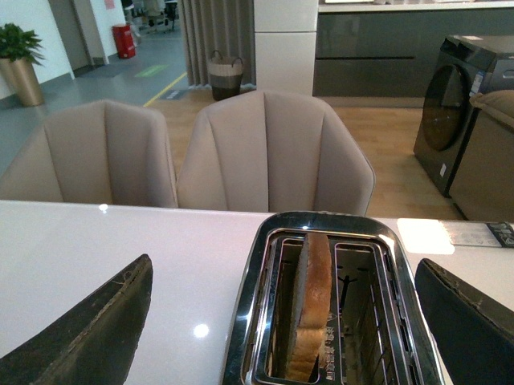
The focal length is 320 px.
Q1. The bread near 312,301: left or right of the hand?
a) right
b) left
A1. a) right

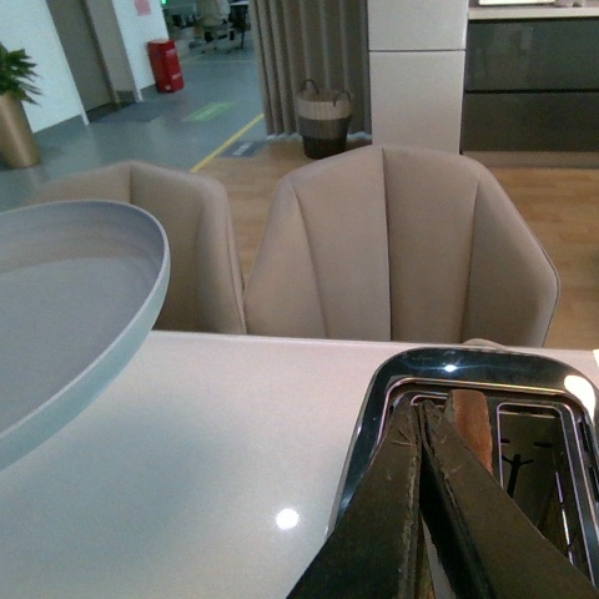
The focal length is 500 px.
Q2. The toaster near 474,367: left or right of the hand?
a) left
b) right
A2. b) right

